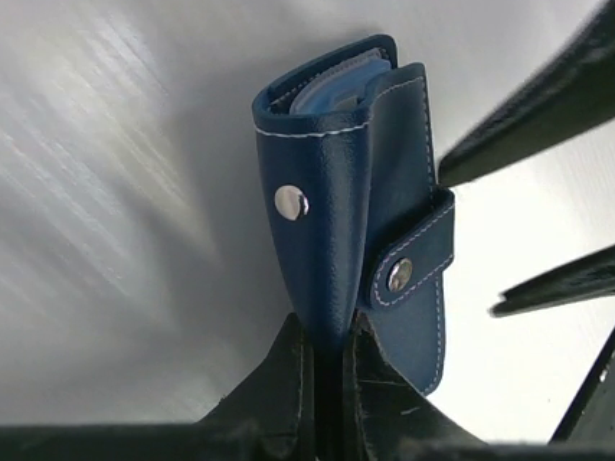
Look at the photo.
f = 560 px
1. Point (251, 342) is how far from the camera? A rough figure will do.
14 cm
2. What is the distance between the camera and the card holder at (344, 182)? A rough figure will do.
10 cm
3. From where this photo was taken, how far away is point (48, 363)? A rough figure will do.
12 cm
4. Between point (414, 421) and point (92, 411), how much farther out is the latter? A rough figure will do.
4 cm
